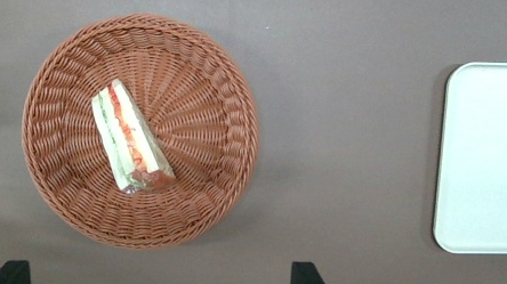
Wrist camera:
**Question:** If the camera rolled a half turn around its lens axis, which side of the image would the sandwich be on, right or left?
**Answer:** right

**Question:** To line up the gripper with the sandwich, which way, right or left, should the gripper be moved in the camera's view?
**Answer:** left

